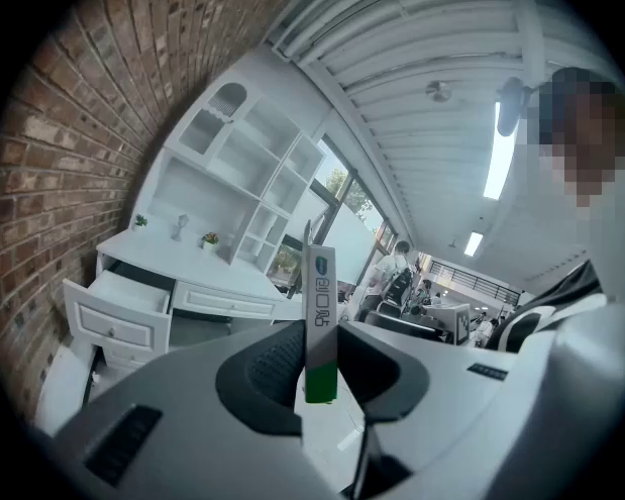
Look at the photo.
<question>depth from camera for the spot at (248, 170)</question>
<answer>110.1 cm</answer>
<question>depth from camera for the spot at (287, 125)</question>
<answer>99.4 cm</answer>
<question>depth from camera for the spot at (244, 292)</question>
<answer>76.3 cm</answer>
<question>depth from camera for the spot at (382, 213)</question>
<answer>321.2 cm</answer>
